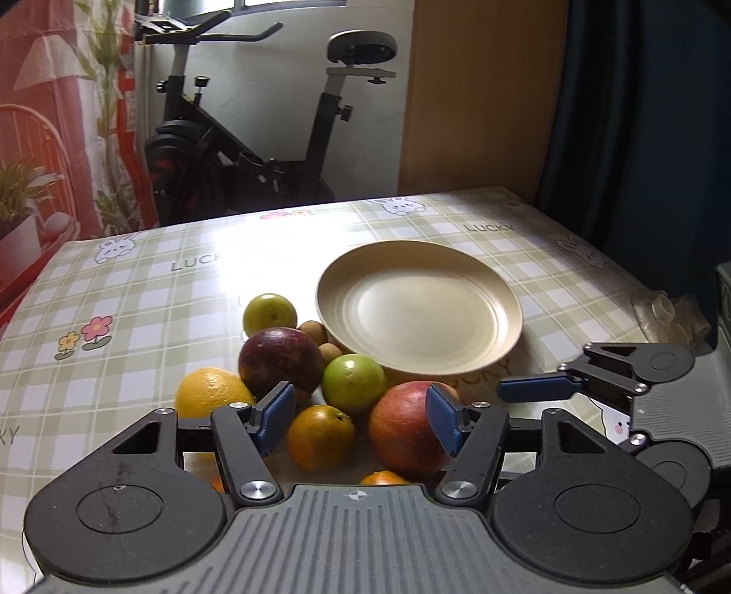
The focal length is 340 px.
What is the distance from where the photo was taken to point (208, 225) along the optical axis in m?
0.472

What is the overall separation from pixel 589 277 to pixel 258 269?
44.7 cm

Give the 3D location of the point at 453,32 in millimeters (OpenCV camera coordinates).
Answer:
(185, -541, 485)

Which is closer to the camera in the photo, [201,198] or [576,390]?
[576,390]

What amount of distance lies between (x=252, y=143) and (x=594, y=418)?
4.773 feet

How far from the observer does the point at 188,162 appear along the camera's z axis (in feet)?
3.372

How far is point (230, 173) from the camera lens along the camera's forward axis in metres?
1.096

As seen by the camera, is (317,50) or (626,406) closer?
(626,406)

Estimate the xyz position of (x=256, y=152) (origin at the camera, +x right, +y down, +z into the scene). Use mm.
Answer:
(-431, -661, 1289)

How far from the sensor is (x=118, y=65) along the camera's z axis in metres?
0.625

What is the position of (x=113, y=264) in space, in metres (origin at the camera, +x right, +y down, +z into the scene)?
(-0.344, -0.063, 0.386)

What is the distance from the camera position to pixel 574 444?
0.076m

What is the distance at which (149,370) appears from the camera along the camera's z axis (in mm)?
261

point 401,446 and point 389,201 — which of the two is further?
point 389,201

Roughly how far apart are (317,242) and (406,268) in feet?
0.414

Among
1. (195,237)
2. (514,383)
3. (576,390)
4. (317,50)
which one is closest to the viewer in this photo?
(576,390)

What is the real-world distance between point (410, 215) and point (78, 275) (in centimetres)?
51.1

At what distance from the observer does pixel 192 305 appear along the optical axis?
0.329m

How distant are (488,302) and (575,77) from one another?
1.831 feet

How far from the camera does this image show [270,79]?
3.601 feet

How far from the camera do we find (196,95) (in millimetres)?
911

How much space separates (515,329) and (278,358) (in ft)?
0.683

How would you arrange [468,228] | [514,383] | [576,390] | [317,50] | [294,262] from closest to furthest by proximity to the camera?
[576,390]
[514,383]
[294,262]
[468,228]
[317,50]
